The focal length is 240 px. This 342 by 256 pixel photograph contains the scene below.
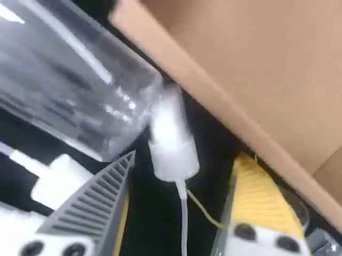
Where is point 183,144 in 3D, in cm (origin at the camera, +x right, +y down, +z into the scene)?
(0.9, 1.0, 12.7)

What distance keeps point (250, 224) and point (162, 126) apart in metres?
0.06

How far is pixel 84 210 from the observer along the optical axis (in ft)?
0.29

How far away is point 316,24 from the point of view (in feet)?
0.45

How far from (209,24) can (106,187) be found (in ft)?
0.30

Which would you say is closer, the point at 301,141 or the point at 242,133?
the point at 242,133

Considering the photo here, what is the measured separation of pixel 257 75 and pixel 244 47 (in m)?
0.02

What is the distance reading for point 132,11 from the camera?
0.219 feet

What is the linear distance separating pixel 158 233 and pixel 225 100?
111 millimetres

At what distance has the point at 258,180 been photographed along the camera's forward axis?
0.11 m

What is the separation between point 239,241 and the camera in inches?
2.96

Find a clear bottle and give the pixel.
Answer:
[64, 101]

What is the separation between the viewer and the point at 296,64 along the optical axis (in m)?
0.14

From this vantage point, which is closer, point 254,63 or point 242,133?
point 242,133

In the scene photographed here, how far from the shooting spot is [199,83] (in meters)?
0.07

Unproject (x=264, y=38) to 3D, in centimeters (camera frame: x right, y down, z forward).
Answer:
(5.3, -4.7, 13.2)

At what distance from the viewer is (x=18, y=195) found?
129mm
